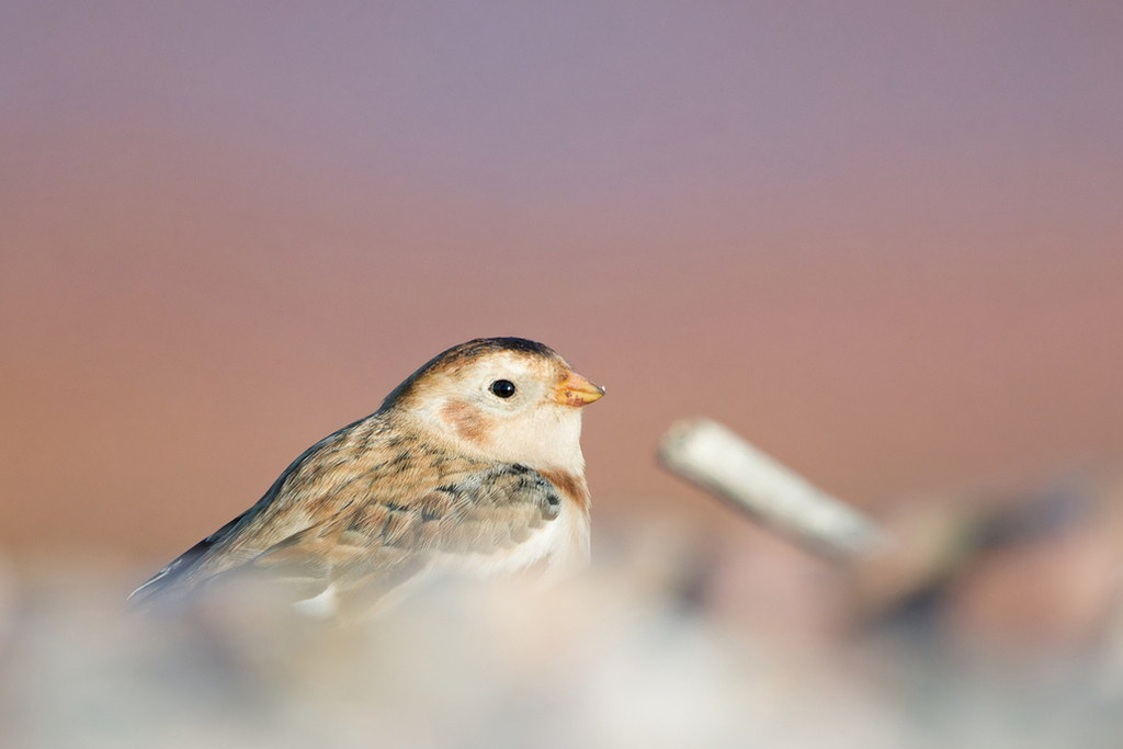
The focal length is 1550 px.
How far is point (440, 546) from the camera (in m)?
0.407
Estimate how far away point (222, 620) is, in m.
0.276
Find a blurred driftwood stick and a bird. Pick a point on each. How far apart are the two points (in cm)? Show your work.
Blurred driftwood stick: pixel (767, 490), depth ≈ 32.1 cm
Bird: pixel (419, 488), depth ≈ 44.0 cm
Offset across the image ≈ 8.4 cm
Depth offset = 44.0 − 32.1 = 11.9 cm
Distance = √(offset across the image² + depth offset²) = √(8.4² + 11.9²) = 14.6 cm
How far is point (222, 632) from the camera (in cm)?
27.5
